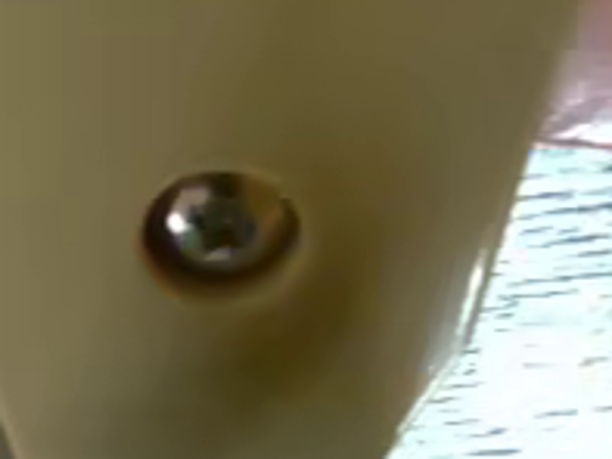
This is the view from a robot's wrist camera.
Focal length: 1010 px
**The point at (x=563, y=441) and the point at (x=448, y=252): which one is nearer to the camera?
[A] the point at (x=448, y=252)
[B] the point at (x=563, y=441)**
A

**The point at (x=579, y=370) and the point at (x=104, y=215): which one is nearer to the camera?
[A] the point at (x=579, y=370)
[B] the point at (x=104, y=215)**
B

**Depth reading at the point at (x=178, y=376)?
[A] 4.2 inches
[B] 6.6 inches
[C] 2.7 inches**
C

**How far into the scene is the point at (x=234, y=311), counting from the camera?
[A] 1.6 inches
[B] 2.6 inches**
B

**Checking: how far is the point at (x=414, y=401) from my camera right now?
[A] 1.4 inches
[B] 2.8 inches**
B

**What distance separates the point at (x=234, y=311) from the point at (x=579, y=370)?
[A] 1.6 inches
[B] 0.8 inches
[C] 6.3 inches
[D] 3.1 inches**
A

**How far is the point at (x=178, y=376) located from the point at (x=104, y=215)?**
0.5 inches

